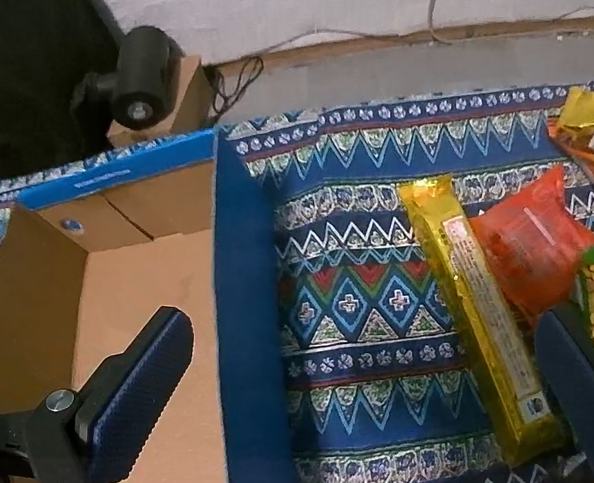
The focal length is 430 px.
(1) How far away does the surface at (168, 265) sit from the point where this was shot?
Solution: Approx. 14.9 inches
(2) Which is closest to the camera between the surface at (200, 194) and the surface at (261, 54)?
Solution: The surface at (200, 194)
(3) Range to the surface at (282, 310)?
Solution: Approx. 12.9 inches
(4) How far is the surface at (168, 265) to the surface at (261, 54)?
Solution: Approx. 29.0 inches
